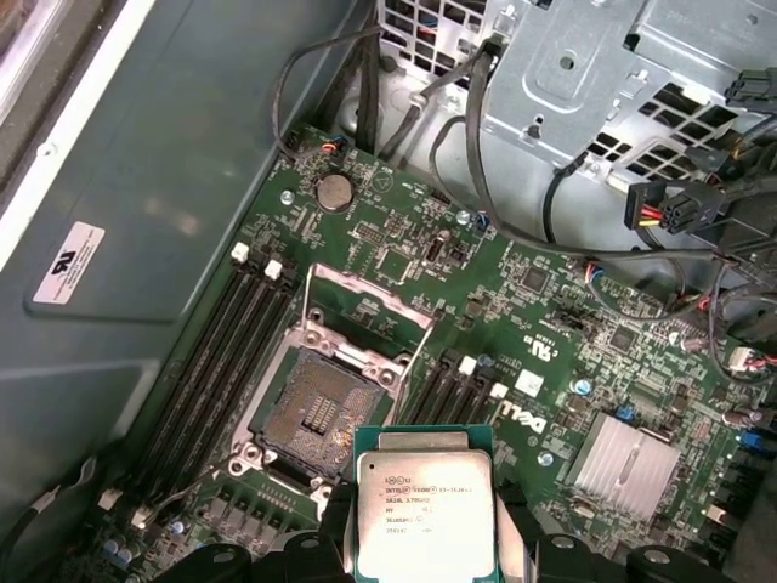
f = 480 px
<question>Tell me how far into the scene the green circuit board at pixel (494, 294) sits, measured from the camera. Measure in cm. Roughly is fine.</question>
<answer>around 27cm</answer>
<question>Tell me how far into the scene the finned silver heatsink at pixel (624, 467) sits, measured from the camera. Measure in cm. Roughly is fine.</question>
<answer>around 25cm</answer>
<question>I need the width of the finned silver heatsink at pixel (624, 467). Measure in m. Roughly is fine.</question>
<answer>around 0.05m</answer>
